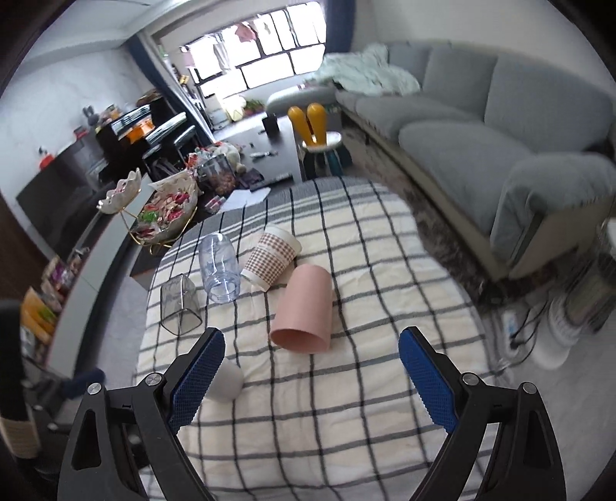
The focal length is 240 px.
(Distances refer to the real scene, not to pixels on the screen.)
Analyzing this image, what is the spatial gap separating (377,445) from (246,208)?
549mm

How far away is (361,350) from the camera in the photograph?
11.38 inches

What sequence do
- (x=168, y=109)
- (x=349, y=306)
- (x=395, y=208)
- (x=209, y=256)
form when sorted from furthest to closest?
1. (x=168, y=109)
2. (x=395, y=208)
3. (x=209, y=256)
4. (x=349, y=306)

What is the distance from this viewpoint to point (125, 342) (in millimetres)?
1024

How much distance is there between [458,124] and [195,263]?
4.109 feet

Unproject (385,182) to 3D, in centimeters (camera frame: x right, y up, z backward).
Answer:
(44.4, 49.7, -132.9)

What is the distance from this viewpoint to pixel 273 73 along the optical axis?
132.35 inches

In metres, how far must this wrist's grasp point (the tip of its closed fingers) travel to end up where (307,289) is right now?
0.168

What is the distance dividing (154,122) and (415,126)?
10.528ft

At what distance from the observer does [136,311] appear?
1.159m

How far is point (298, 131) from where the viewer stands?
1234 millimetres

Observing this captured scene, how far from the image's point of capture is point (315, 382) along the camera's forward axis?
276 mm

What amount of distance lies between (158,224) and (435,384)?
826 millimetres

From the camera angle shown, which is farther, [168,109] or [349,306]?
[168,109]

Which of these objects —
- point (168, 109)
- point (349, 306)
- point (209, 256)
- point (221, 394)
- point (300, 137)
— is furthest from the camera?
point (168, 109)

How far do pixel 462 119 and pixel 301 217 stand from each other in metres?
1.219

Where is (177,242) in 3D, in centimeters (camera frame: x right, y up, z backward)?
(-35.5, 6.0, -55.7)

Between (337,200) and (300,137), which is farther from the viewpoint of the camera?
(300,137)

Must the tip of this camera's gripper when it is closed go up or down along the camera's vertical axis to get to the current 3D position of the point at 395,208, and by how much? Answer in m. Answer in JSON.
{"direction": "up", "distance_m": 0.147}

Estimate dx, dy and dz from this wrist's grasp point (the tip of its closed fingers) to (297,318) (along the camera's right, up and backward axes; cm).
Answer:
(-1.8, -2.3, -13.4)

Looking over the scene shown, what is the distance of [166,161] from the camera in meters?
2.036

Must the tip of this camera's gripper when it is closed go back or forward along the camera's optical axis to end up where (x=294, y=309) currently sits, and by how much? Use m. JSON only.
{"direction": "forward", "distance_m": 0.145}

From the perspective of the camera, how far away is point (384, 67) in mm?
1540

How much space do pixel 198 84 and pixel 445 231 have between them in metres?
4.809

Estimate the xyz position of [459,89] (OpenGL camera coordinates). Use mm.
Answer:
(942, 1122, -978)

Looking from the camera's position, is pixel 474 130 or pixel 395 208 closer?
pixel 395 208

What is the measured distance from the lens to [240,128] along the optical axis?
3231mm
